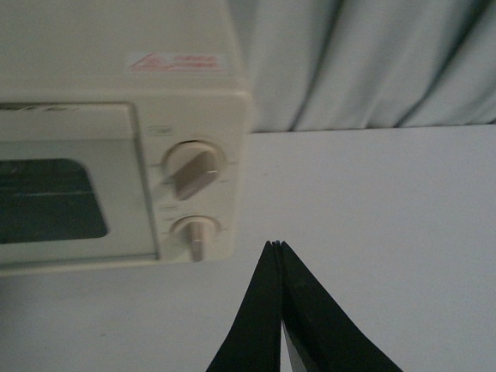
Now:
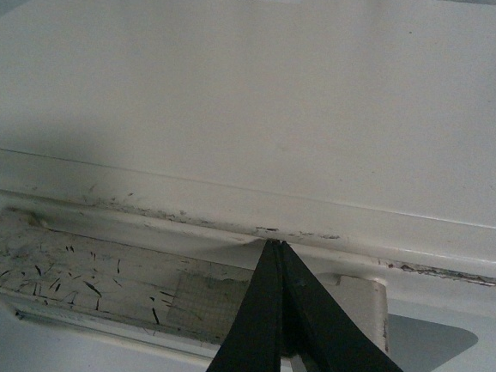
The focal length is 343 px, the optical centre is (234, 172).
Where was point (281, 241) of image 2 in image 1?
on the gripper
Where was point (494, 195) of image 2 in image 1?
[39, 66]
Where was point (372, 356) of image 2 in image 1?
on the gripper
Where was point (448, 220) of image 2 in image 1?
out of view
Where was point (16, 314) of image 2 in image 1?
out of view
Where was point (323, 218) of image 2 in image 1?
out of view
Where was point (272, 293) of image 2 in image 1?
on the gripper
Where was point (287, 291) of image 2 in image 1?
on the gripper
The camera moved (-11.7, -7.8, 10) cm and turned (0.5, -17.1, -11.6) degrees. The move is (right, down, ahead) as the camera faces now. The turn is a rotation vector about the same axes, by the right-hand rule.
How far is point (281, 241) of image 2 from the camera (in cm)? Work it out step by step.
In image 1: it moves with the camera, so can't triangulate
Depth by eye ≈ 9.7 cm
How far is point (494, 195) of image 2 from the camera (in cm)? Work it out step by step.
In image 1: (39, 66)
Lens distortion: small
Corrected for the turn = (39, 66) rotated by (-0.5, 17.1, 11.6) degrees = (179, 56)
Parallax in x = 179 - 494 = -315 px
Pixels from centre = 179 - 234 = -55 px
Depth = (focal length × move right - pixels from centre × move ahead) / parallax = (343 × (-11.7) - (-55) × 10) / (-315) = (-4013.1 - (-550)) / (-315) = -3463.1 / (-315) = 11.0 cm
